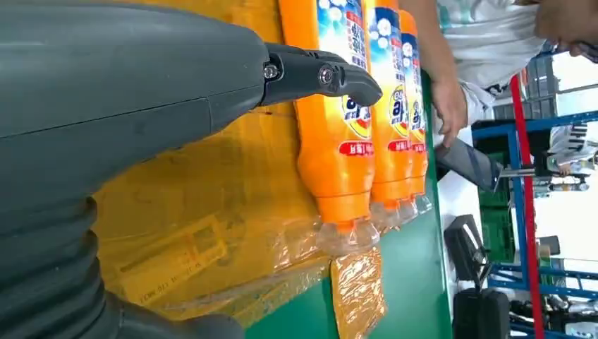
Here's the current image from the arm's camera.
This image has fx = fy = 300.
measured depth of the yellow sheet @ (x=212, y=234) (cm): 24
